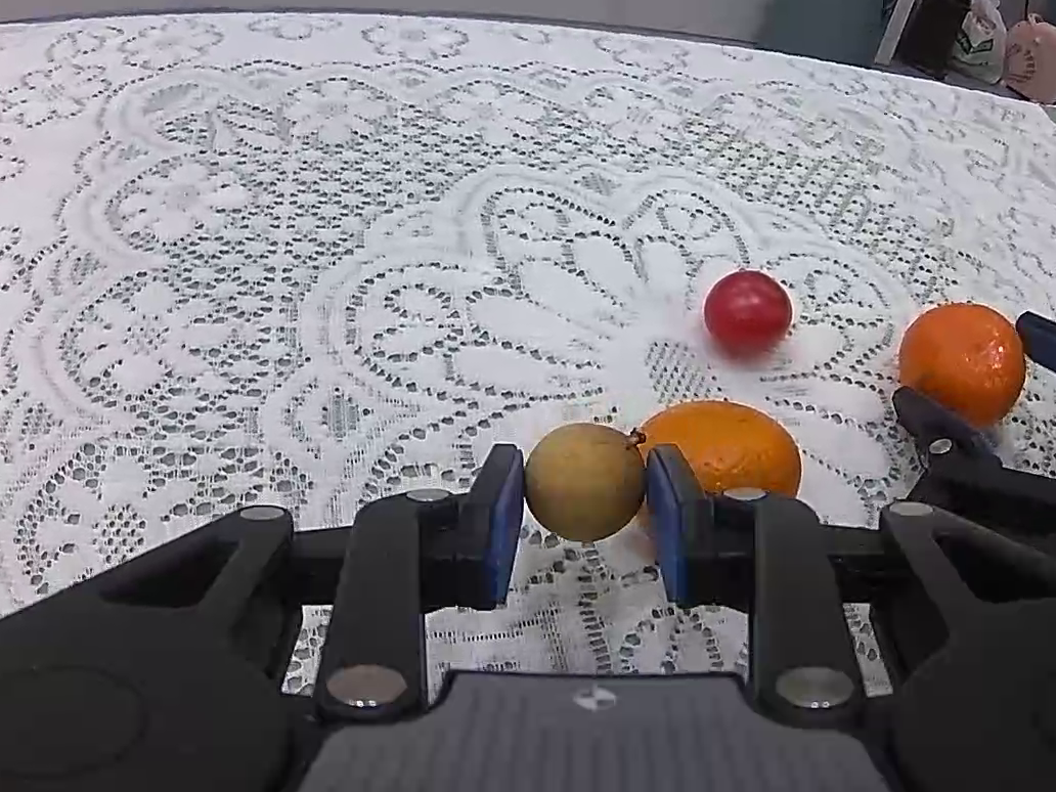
(1) To reach the small yellow-green fruit @ (585, 480), which is stationary, would the red fruit @ (749, 311) move closer to the camera or farther from the camera?
Solution: closer
(2) Based on the image, is the red fruit @ (749, 311) more than 52mm across? Answer yes or no.
Solution: no
(3) Horizontal position check: is the small yellow-green fruit @ (585, 480) right or left of the red fruit @ (749, 311) in the image?
Solution: left
(4) From the orange @ (739, 459) to the red fruit @ (749, 311): what is the 3D move in camera-relative left/right, up/down and forward/back? In millimetres, please. Roughly is fine. Positive means right and down and forward.
Solution: (16, -35, 67)
(5) vertically in the picture, does the red fruit @ (749, 311) go down or up to reach the small yellow-green fruit @ (585, 480)?
Solution: down
